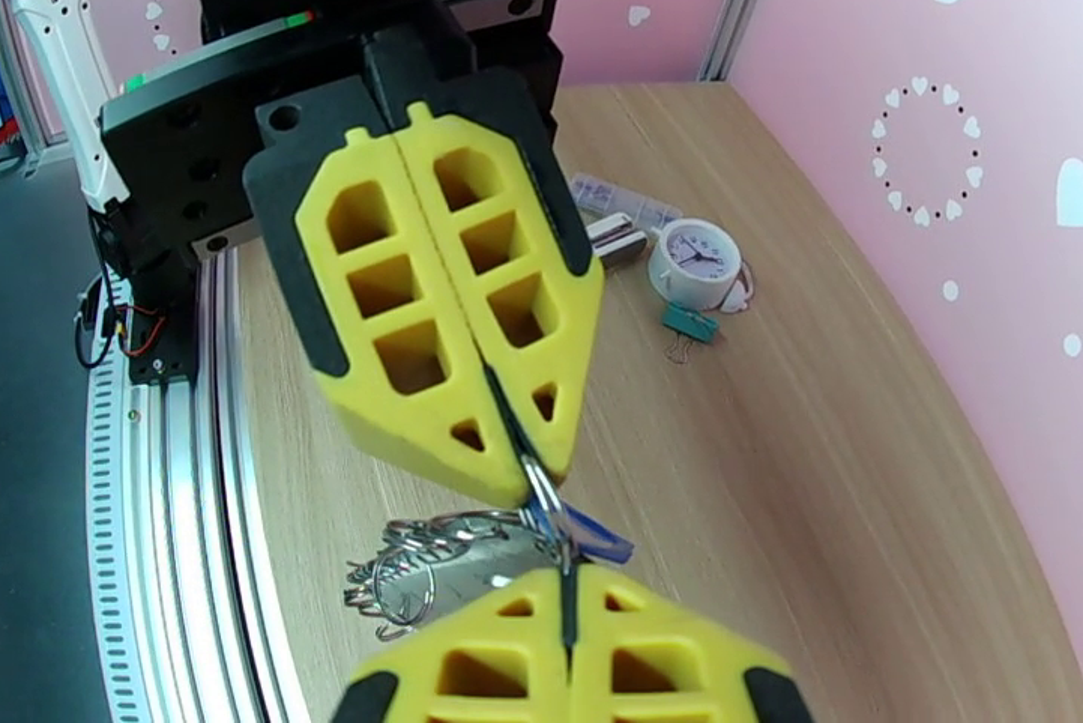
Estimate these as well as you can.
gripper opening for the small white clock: 85mm
